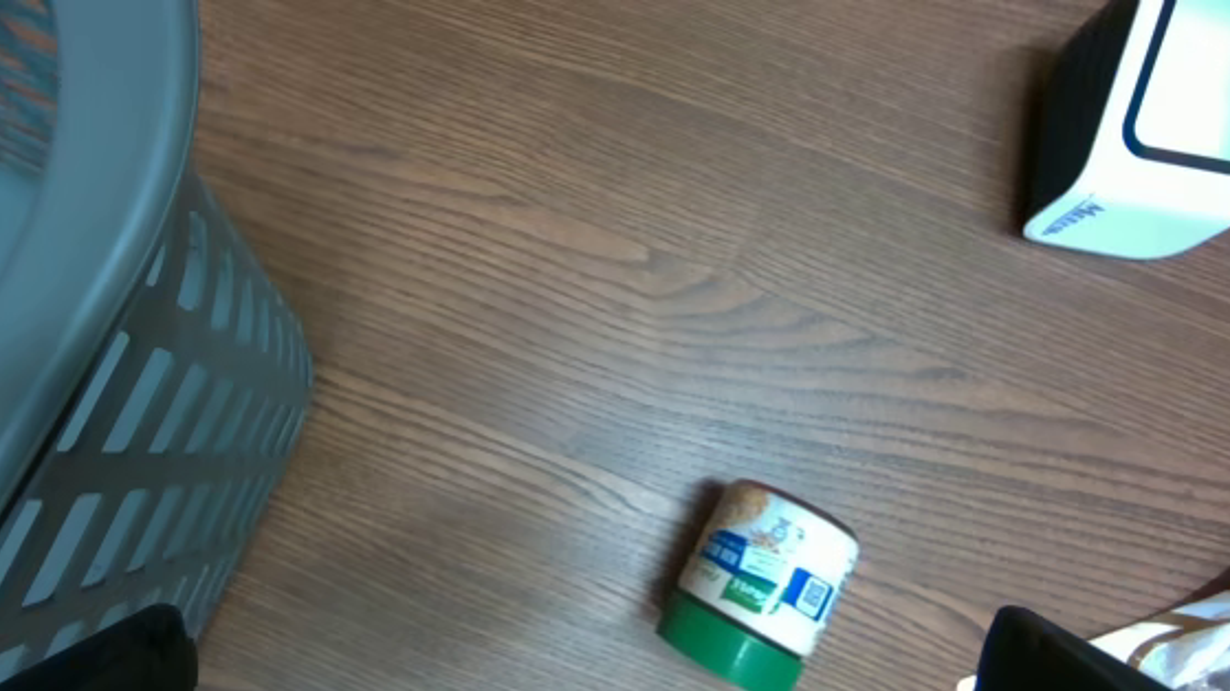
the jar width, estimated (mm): 63
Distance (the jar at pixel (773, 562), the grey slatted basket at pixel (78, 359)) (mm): 276
